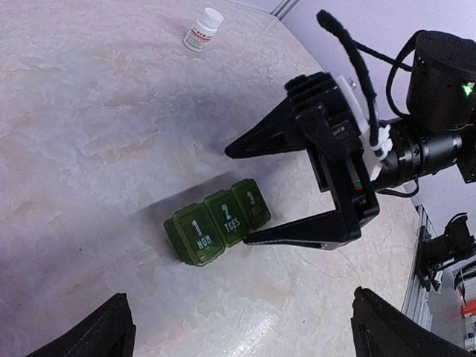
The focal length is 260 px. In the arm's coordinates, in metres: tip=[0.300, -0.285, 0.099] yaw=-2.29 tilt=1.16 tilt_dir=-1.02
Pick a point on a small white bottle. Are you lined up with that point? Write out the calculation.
Small white bottle: at (203, 30)
Spot straight below the gripper: (165, 319)
Error right in the picture ≈ -0.019 m (measured in the arm's xy plane; from this camera angle, the point appears right of the landing spot)
Error up in the picture ≈ 0.318 m
Picture right, in the arm's axes = (cos(yaw), sin(yaw)) = (cos(-2.29), sin(-2.29)) = (-0.659, -0.752)
Picture up, in the arm's axes = (-sin(yaw), cos(yaw)) = (0.752, -0.659)
Move = error right · picture right + error up · picture up = -0.019 · (-0.659, -0.752) + 0.318 · (0.752, -0.659) = (0.252, -0.195) m
New position = tip + move = (0.300, -0.285) + (0.252, -0.195) = (0.552, -0.480) m
Distance to move = √(0.252² + (-0.195)²) = 0.319 m
Lined up (within 0.02 m)? 0.319 ≥ 0.02, so no
